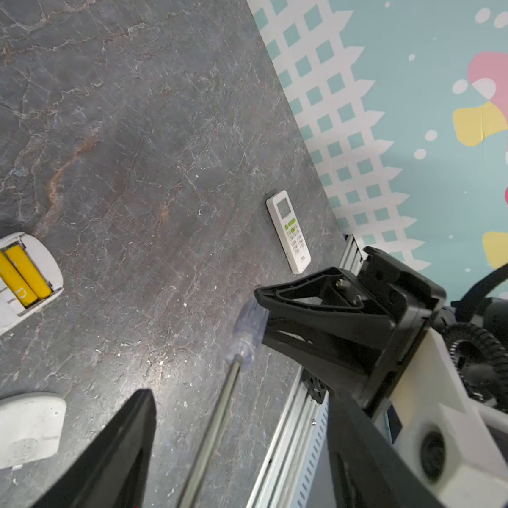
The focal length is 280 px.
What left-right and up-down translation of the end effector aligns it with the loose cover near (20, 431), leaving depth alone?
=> Left: 15.7 cm; down: 11.8 cm.
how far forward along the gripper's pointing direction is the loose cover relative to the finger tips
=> Around 6.9 cm.
